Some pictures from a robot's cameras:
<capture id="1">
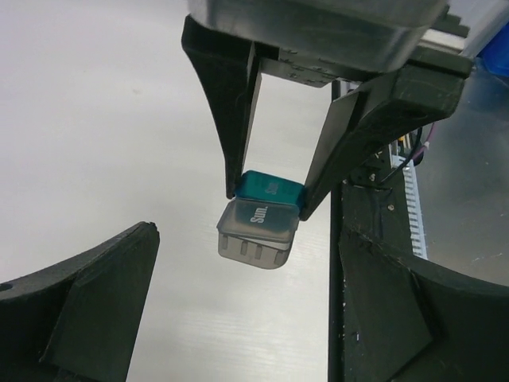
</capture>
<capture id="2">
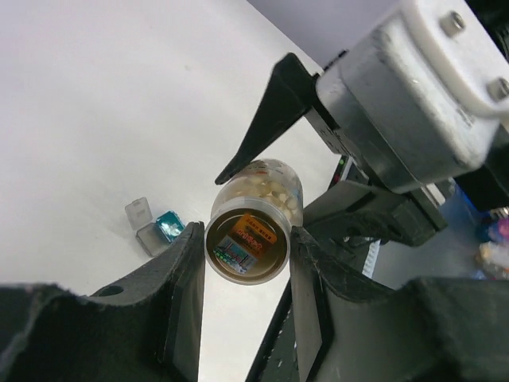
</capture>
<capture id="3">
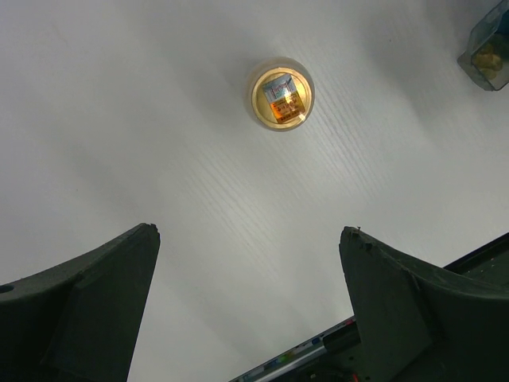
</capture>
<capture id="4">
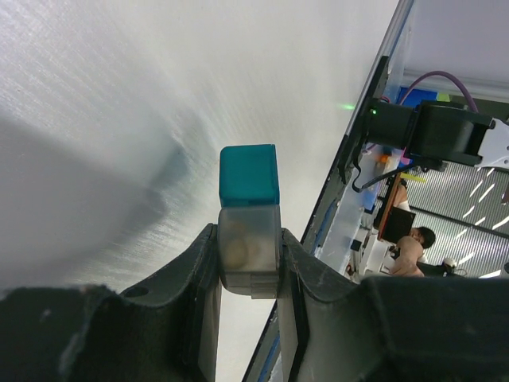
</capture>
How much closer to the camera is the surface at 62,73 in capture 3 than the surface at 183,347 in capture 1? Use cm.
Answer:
8.1cm
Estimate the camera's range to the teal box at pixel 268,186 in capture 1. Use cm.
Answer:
roughly 18.6cm
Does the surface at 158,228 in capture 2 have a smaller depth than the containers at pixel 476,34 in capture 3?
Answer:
no
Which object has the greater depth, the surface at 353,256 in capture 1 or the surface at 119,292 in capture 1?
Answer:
the surface at 353,256 in capture 1
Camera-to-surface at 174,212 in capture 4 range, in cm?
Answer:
roughly 14.6cm
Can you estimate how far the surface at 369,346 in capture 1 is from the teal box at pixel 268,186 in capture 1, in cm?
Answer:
roughly 10.0cm
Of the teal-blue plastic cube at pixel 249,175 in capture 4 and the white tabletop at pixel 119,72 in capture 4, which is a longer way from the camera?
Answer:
the teal-blue plastic cube
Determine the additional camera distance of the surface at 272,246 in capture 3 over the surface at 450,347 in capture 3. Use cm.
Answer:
roughly 25.9cm
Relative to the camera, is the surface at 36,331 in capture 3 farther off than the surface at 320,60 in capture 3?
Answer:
no
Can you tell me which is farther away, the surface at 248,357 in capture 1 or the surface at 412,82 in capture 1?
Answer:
the surface at 248,357 in capture 1
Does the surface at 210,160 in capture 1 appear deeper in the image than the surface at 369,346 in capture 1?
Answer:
yes
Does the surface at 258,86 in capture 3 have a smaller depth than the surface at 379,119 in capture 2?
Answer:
no
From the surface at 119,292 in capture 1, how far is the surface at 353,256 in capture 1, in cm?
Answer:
roughly 9.1cm
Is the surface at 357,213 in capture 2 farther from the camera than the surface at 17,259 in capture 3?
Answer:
no
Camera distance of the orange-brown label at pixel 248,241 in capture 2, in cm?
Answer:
roughly 14.2cm
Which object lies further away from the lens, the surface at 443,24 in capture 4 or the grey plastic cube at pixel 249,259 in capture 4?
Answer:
the surface at 443,24 in capture 4
